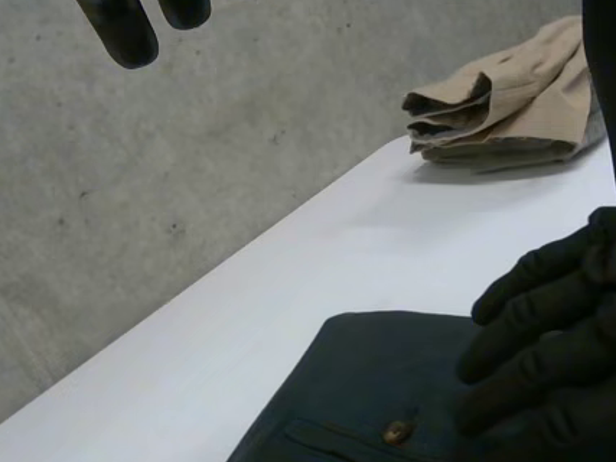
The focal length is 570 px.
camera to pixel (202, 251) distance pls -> 772 millimetres
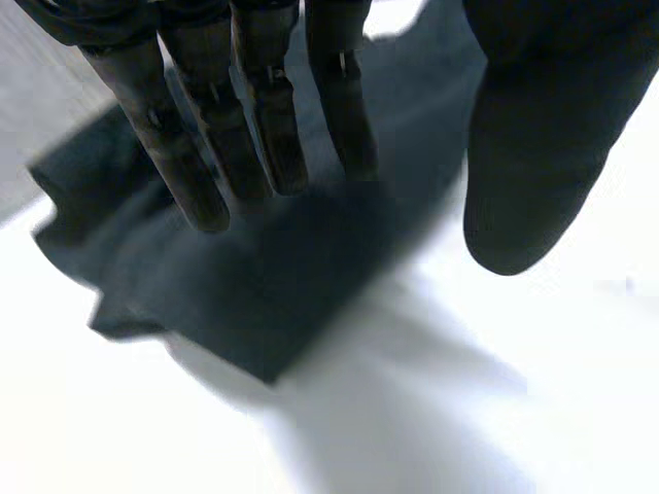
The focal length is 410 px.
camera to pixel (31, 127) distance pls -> 626 millimetres
